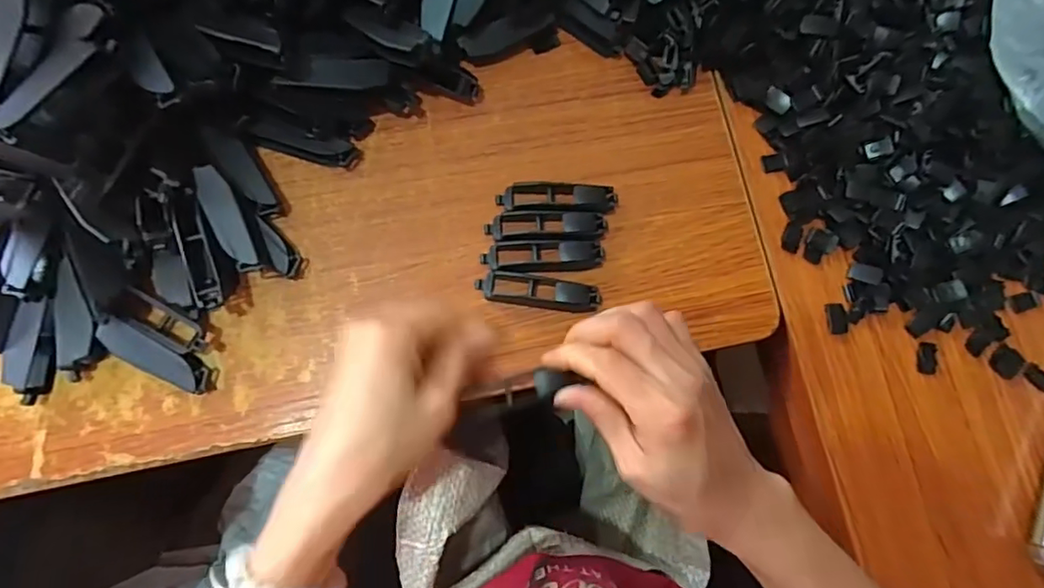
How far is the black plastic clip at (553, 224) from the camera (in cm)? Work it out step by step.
Opposite edges: (485, 226), (607, 225)
Actual size ≈ 7.9 cm
Size in the image = √((607 − 485)² + (226 − 225)²) = 122 px
Focal length ≈ 570 px
Distance = focal length × actual size / size in the image = 570 × 7.9 / 122 = 36.9 cm
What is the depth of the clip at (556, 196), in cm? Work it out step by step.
Opposite edges: (496, 196), (617, 199)
Actual size ≈ 7.9 cm
Size in the image = √((617 − 496)² + (199 − 196)²) = 121 px
Distance = focal length × actual size / size in the image = 570 × 7.9 / 121 = 37.2 cm
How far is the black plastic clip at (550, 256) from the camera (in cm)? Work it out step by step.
Opposite edges: (480, 256), (604, 256)
Actual size ≈ 7.9 cm
Size in the image = 604 − 480 = 124 px
Distance = focal length × actual size / size in the image = 570 × 7.9 / 124 = 36.3 cm
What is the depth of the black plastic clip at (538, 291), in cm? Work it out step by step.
Opposite edges: (475, 282), (601, 301)
Actual size ≈ 8.1 cm
Size in the image = √((601 − 475)² + (301 − 282)²) = 127 px
Distance = focal length × actual size / size in the image = 570 × 8.1 / 127 = 36.4 cm
